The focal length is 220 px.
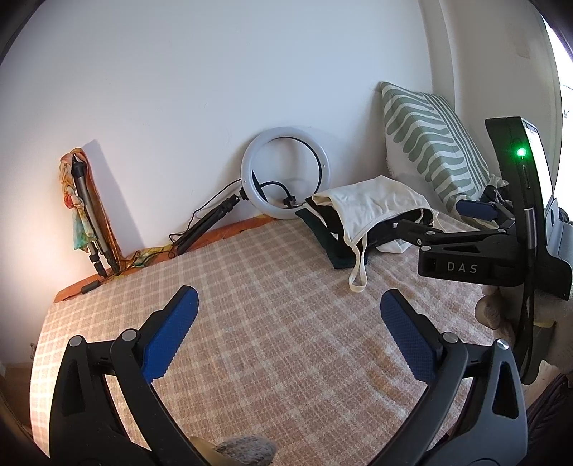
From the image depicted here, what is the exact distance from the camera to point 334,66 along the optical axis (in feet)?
1.794

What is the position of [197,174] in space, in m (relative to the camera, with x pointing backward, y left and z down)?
(-0.518, 0.223, -0.138)

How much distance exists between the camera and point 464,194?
538mm

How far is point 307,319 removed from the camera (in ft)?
1.106

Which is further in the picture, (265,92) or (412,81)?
(412,81)

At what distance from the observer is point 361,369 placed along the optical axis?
0.242m

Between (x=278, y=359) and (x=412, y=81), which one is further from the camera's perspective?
(x=412, y=81)

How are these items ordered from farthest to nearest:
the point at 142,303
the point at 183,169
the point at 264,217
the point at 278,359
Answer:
1. the point at 264,217
2. the point at 183,169
3. the point at 142,303
4. the point at 278,359

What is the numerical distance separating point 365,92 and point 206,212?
657 mm

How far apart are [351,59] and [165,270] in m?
0.843

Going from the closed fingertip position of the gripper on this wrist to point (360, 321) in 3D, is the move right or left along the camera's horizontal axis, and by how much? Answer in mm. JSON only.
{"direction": "right", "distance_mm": 117}

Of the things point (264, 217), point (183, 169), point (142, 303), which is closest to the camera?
point (142, 303)

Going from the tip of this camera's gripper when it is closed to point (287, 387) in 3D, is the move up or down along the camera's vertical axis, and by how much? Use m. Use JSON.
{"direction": "down", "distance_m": 0.172}

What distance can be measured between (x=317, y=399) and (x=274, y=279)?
0.249m

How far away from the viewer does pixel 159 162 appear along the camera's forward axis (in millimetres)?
462

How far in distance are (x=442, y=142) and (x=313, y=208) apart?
0.581 metres

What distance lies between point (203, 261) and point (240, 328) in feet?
0.742

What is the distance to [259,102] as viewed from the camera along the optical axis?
1.684ft

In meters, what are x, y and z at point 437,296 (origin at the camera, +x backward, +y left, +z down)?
(-0.319, -0.274, 0.121)

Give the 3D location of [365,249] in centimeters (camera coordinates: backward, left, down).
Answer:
(-38.9, -14.7, 3.6)

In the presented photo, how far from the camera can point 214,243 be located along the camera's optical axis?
1.842ft

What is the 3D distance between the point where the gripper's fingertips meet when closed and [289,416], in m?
0.205

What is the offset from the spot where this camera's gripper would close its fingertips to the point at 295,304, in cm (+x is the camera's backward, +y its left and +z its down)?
(-23.9, -1.7, 9.6)

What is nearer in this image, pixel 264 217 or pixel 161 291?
pixel 161 291

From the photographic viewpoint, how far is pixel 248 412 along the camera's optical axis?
207mm

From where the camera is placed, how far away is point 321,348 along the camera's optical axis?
0.286m

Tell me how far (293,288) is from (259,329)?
0.106 meters
